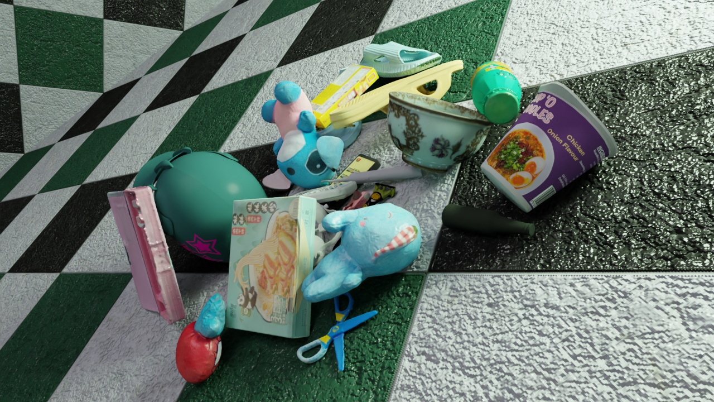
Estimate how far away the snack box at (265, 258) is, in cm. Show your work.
Endpoints: (274, 197), (267, 334)
Real size: about 19.9 cm
Size in pixels = sqrt((274 - 267)^2 + (334 - 197)^2) = 137 px
Focal length: about 510 px
Distance from the camera = focal length * real size / size in pixels = 510 * 19.9 / 137 = 74.1 cm
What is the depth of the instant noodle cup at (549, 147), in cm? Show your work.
Endpoints: (504, 194), (589, 109)
Real size: about 14.8 cm
Size in pixels = sqrt((589 - 504)^2 + (194 - 109)^2) = 120 px
Distance from the camera = focal length * real size / size in pixels = 510 * 14.8 / 120 = 62.9 cm
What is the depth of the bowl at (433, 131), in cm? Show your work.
Endpoints: (387, 112), (486, 137)
Real size: about 15.3 cm
Size in pixels = sqrt((486 - 387)^2 + (137 - 112)^2) = 102 px
Distance from the camera = focal length * real size / size in pixels = 510 * 15.3 / 102 = 76.5 cm
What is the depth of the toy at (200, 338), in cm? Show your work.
Endpoints: (210, 296), (201, 382)
Real size: about 12.7 cm
Size in pixels = sqrt((210 - 201)^2 + (382 - 296)^2) = 86 px
Distance from the camera = focal length * real size / size in pixels = 510 * 12.7 / 86 = 75.3 cm
